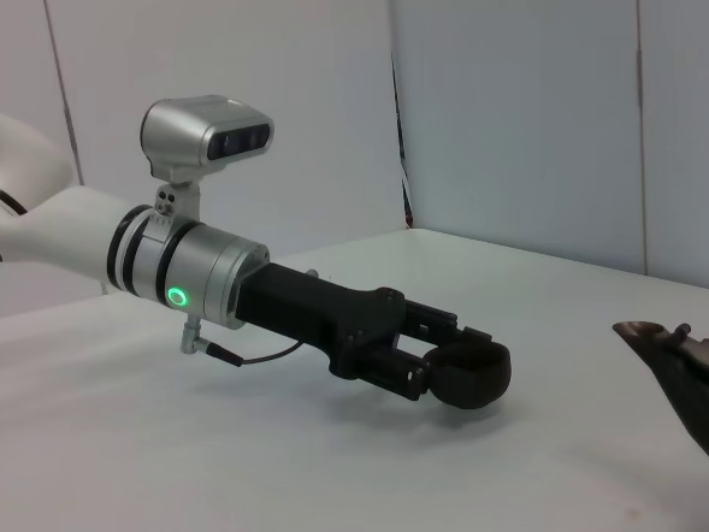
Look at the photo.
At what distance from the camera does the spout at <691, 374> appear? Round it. 29 centimetres, roughly.
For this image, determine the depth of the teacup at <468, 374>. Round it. The teacup at <468, 374> sits about 41 centimetres away.
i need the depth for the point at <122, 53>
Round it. Around 78 centimetres.
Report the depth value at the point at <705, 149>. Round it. Close to 59 centimetres.
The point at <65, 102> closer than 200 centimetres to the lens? Yes
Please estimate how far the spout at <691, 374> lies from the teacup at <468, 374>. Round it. The distance is about 14 centimetres.
